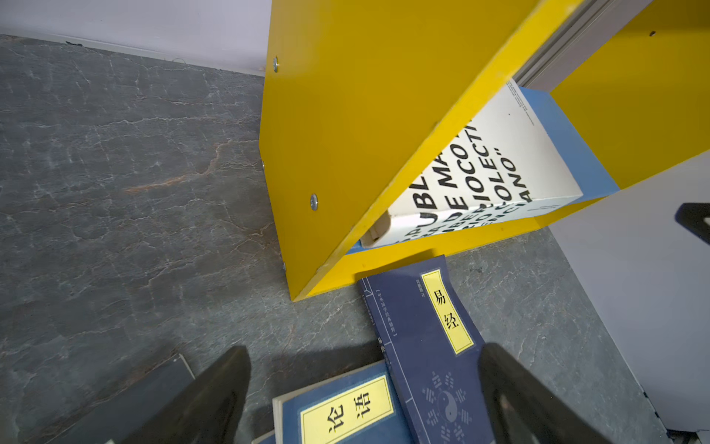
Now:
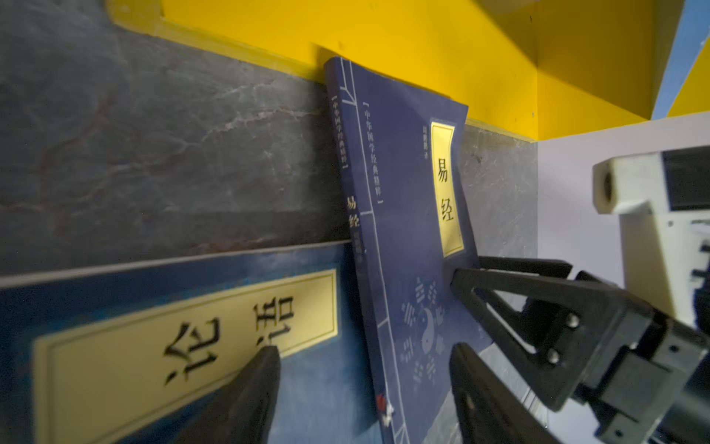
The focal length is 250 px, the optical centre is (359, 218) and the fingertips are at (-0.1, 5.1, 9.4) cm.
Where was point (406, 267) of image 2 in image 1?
[422, 367]
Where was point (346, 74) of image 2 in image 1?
[365, 283]
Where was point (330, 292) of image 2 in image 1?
[385, 388]
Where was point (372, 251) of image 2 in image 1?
[395, 362]
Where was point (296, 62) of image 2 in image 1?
[347, 283]
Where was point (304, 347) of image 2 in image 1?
[378, 419]
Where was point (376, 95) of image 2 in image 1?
[382, 283]
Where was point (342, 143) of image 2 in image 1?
[370, 314]
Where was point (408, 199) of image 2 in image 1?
[415, 325]
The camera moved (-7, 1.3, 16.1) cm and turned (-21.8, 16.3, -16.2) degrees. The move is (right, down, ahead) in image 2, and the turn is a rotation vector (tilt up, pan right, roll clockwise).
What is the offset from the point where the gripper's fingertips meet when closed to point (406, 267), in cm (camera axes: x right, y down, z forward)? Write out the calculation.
In image 1: (422, 367)
Lens distortion: small
Corrected for the turn = (422, 367) rotated by (21.8, -16.3, 16.2) degrees = (321, 258)
Shift in x = 321 − 406 = -85 px
Pixels from centre = 321 − 359 = -38 px
Depth = (focal length × move right − pixels from centre × move ahead) / shift = (250 × (-7) − (-38) × 16.1) / (-85) = (-1750 − (-611.8)) / (-85) = -1138.2 / (-85) = 13.4 cm
Right of the camera = (x − centre x) × depth / focal length = (406 − 359) × 13.4 / 250 = 2.5 cm
Down from the camera = (y − centre y) × depth / focal length = (267 − 218) × 13.4 / 250 = 2.6 cm
Offset = (right, down, depth) − fingertips = (2.5, 2.6, 13.4) − (-0.1, 5.1, 9.4) = (2.6, -2.5, 4.0) cm
Between the fingers? no
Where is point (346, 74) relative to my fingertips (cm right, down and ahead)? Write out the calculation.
In image 1: (365, 283)
Lens distortion: small, but non-square pixels can throw off triangulation
Estimated depth ≈ 11.9 cm
Right of the camera ≈ -0.6 cm
Down from the camera ≈ -6.4 cm
Offset = (right, down, depth) − fingertips = (-0.6, -6.4, 11.9) − (-0.1, 5.1, 9.4) = (-0.5, -11.5, 2.5) cm
Between the fingers? no
